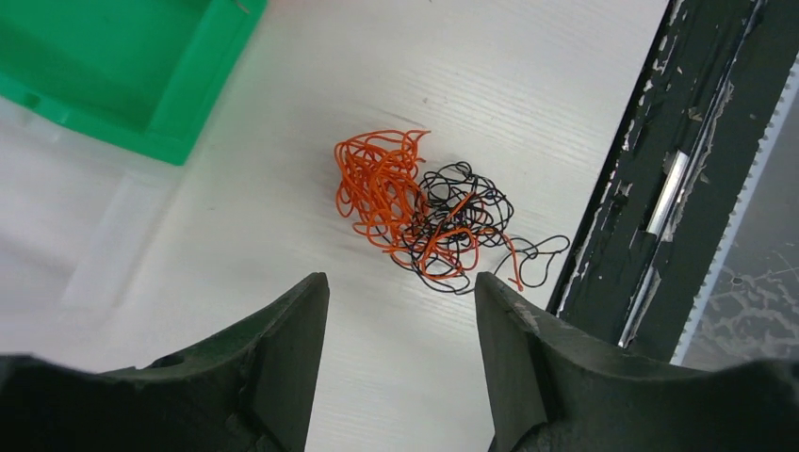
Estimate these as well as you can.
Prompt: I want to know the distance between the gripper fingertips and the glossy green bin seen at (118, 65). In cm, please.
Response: My estimate: 25.7 centimetres.

